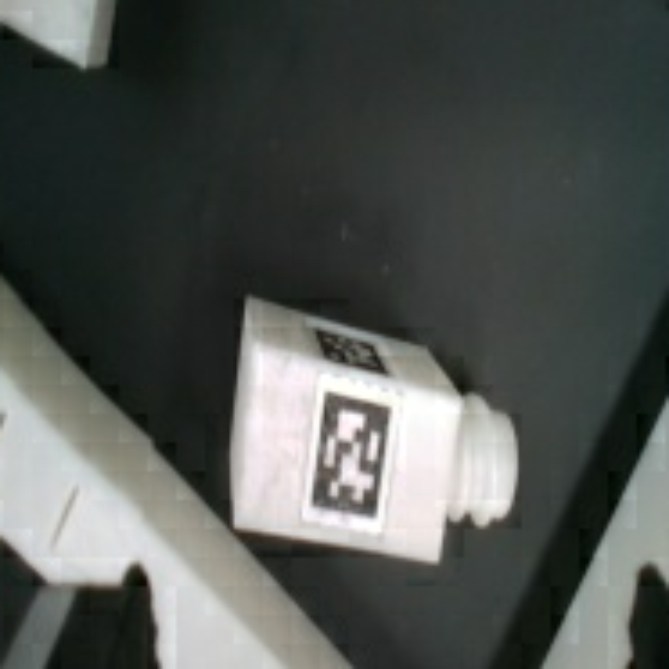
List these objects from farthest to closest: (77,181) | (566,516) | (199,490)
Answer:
(566,516), (199,490), (77,181)

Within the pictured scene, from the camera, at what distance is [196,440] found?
0.592 feet

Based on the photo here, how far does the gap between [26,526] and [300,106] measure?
97mm

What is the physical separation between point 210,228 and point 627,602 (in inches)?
6.45

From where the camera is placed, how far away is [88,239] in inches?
6.52

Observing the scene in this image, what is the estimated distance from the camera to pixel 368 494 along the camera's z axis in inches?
6.43

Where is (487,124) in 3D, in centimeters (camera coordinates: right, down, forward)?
(5.1, -3.9, 18.6)

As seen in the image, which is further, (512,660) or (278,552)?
(512,660)

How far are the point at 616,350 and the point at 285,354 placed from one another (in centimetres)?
13.1

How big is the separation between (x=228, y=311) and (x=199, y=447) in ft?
0.086

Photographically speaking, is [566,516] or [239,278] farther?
[566,516]

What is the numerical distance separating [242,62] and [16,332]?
74 millimetres

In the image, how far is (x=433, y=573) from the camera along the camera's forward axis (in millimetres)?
206

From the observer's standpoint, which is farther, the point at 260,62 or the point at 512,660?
the point at 512,660

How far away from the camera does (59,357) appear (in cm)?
16.4

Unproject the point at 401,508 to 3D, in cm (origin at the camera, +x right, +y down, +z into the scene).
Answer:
(1.9, 2.9, 16.6)

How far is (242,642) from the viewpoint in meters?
0.161

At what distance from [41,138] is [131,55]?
0.027 metres

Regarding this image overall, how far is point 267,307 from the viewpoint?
176 millimetres

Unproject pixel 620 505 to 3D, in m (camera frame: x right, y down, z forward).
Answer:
(0.111, 0.037, 0.218)

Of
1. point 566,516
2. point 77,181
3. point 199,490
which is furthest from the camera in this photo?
point 566,516

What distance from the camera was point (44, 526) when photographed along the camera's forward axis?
0.145 m

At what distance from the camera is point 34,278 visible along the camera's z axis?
164mm
